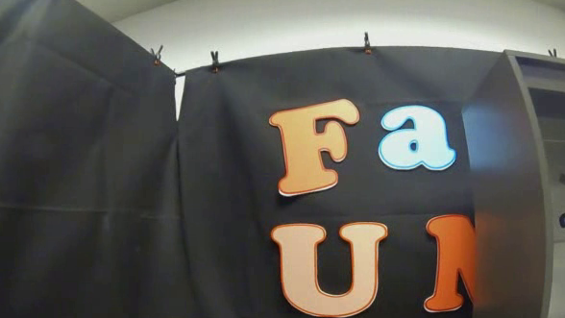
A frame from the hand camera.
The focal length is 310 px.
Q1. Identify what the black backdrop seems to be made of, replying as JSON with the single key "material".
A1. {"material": "fabric"}

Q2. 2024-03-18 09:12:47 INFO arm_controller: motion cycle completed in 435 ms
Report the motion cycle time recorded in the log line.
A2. 435 ms

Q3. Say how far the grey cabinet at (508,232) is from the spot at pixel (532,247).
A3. approximately 10.5 centimetres

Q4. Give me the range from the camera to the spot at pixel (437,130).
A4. approximately 89.0 centimetres

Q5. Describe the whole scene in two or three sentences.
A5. Black sheets hang from small clips in front of a pale wall, with large letters reading F, a and U on them. Another orange letter is partly hidden behind a dark grey shelf unit on the right.

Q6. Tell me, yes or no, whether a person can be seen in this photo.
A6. No, nobody is visible.

